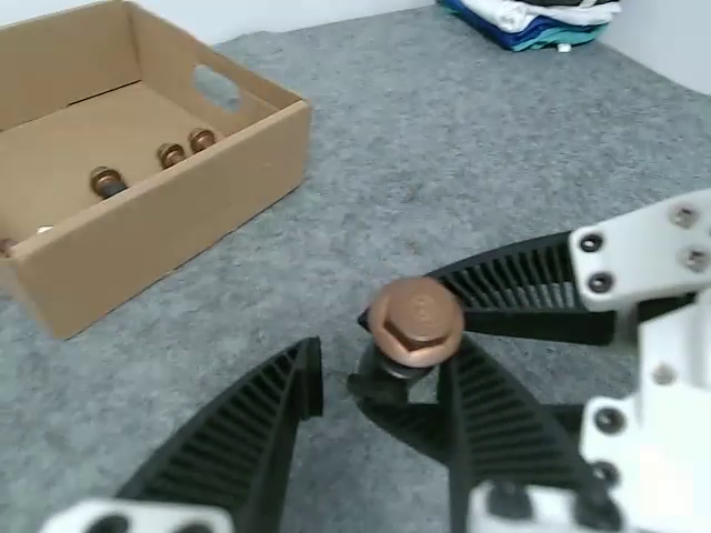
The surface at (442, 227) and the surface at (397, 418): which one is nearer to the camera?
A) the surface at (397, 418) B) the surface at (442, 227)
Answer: A) the surface at (397, 418)
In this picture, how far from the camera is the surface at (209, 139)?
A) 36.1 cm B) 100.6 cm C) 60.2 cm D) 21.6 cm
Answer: A) 36.1 cm
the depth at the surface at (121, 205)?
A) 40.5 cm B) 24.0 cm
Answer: B) 24.0 cm
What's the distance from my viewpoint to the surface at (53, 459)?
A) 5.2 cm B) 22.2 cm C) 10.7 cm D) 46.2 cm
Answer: B) 22.2 cm
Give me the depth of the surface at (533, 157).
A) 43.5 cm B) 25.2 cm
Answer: A) 43.5 cm
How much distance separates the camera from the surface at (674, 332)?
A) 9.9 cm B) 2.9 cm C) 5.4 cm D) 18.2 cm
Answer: A) 9.9 cm
